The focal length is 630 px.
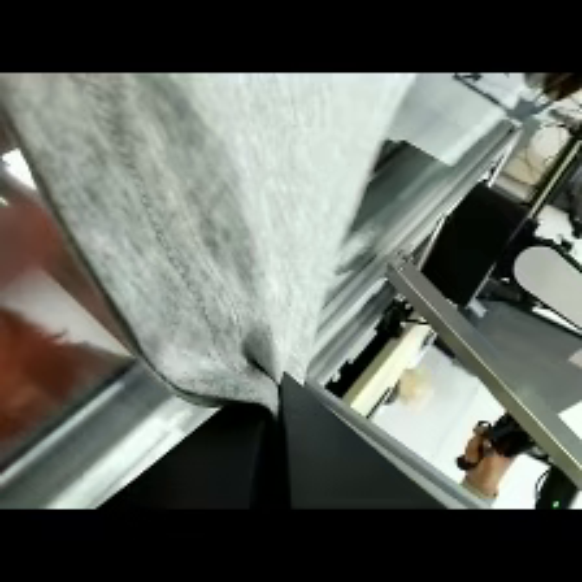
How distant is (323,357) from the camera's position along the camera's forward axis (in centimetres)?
65.8

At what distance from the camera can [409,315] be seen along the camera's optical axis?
2.603 feet

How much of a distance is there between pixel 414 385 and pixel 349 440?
185.3 cm

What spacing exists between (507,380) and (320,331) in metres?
0.165

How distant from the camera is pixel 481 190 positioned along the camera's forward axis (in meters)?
0.709

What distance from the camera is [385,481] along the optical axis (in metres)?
0.107

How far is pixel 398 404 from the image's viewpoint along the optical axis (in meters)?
1.889

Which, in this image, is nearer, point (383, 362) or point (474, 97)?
point (474, 97)

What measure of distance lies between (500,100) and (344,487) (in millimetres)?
661

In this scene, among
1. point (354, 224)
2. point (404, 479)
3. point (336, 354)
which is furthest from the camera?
point (336, 354)

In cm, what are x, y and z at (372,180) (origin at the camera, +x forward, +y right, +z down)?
(49.3, 8.0, -9.5)

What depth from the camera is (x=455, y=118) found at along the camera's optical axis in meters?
0.583

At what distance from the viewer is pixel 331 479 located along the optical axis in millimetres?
112

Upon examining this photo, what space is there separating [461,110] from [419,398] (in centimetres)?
142.2

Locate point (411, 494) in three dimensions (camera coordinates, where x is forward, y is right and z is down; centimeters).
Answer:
(10.3, 2.3, 3.2)

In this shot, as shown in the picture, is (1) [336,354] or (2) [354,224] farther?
(1) [336,354]

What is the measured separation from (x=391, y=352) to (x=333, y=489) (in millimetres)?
775

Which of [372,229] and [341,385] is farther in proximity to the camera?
[341,385]

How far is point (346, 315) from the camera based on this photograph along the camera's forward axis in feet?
1.839

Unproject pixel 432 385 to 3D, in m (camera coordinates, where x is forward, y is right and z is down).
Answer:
(1.919, 0.496, 0.262)

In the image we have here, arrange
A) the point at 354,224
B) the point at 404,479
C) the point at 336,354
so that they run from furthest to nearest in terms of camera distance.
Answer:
the point at 336,354 > the point at 354,224 > the point at 404,479

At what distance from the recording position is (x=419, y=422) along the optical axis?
1.860 meters

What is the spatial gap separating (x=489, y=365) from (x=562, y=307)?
0.629 feet
